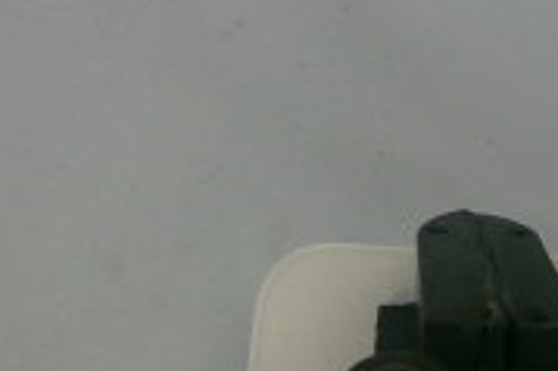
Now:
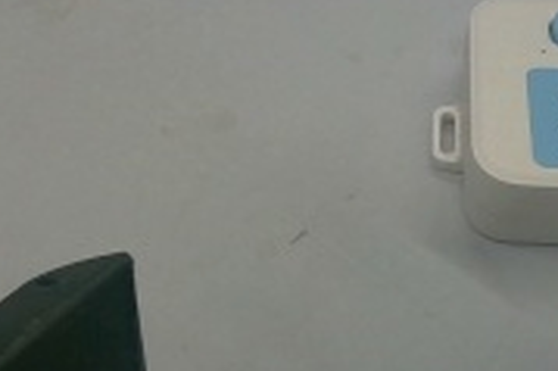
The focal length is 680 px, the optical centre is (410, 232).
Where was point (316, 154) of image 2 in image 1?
out of view
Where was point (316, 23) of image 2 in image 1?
[56, 187]
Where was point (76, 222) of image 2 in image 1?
out of view
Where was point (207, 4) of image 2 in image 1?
out of view
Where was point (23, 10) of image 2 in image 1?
out of view
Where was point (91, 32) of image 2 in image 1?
out of view
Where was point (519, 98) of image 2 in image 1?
out of view
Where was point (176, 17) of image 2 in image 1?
out of view
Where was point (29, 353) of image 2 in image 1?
on the gripper
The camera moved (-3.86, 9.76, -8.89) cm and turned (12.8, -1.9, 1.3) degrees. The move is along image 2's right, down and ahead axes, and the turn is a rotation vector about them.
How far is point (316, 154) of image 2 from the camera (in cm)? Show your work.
In image 1: out of view, so can't triangulate
Depth ≈ 20.4 cm
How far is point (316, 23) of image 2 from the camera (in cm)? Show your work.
In image 1: (56, 187)
Lens distortion: small
Without the rotation = (56, 187) rotated by (-12.8, 1.9, -1.3) degrees = (81, 347)
Shift in y = 347 - 23 = 324 px
Pixels from centre = 347 - 232 = 115 px
Depth = (focal length * move down - pixels from centre * move ahead) / shift = (680 * 9.76 - 115 * (-8.89)) / 324 = (6636.8 - (-1022.35)) / 324 = 7659.15 / 324 = 23.6 cm
